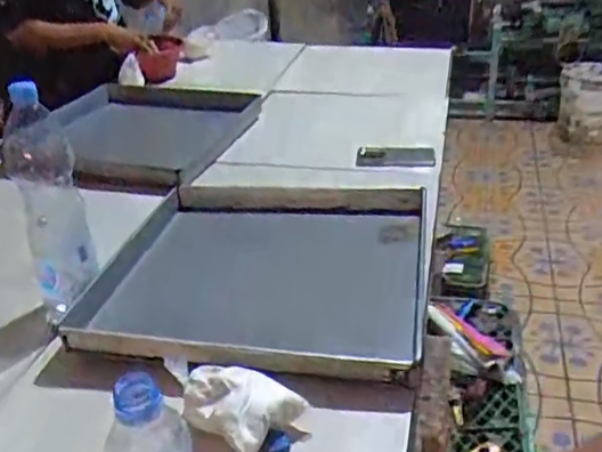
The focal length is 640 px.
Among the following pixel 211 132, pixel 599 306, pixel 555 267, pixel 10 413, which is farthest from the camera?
pixel 555 267

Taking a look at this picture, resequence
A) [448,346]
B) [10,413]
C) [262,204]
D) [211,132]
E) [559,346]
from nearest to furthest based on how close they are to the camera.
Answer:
[10,413]
[448,346]
[262,204]
[211,132]
[559,346]

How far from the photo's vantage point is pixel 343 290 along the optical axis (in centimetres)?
132.7

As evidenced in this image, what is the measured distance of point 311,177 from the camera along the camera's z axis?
53.20 inches

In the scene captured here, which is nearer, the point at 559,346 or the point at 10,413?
the point at 10,413

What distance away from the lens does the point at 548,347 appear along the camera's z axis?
2169 mm

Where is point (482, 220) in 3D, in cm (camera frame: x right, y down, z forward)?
(81.4, -2.3, 286.9)

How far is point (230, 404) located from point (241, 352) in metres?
0.10

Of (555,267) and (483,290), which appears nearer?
(483,290)

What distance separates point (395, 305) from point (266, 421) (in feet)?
2.38

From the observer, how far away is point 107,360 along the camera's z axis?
31.83 inches

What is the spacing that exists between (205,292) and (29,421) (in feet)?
1.90

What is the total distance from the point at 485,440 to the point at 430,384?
4.14 inches

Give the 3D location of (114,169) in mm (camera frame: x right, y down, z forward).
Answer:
(-376, -114, 1284)

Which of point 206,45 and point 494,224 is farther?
point 494,224

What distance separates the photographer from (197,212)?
1223 millimetres

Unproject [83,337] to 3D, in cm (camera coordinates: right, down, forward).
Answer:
(-27.5, 14.0, 80.8)

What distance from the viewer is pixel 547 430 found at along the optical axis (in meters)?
1.79

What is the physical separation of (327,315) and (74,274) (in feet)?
2.12

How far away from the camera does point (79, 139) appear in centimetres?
181.1

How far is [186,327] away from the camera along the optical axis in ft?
4.78

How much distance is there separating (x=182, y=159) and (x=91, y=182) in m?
0.45

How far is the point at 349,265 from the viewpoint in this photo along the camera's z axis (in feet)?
4.15
